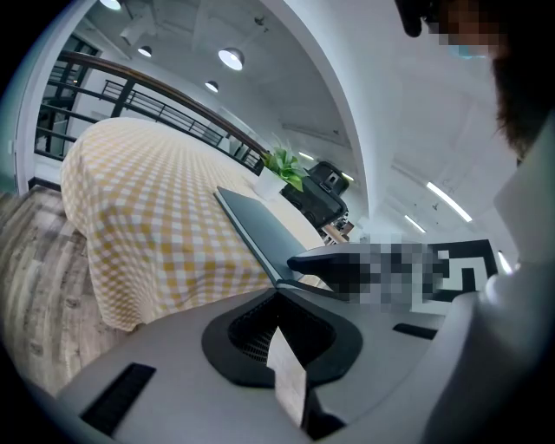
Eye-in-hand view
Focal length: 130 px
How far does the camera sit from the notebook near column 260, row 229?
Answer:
22.3 cm
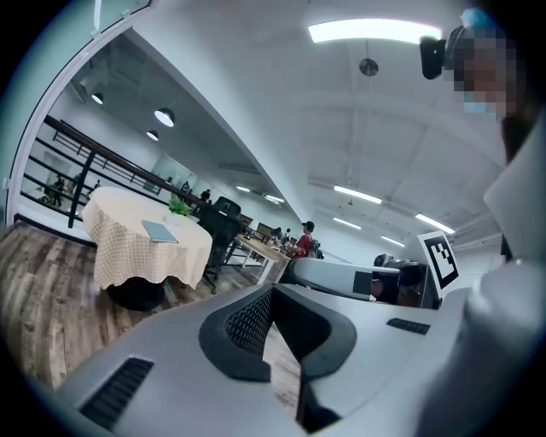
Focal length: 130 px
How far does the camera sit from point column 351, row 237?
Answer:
541.8 cm
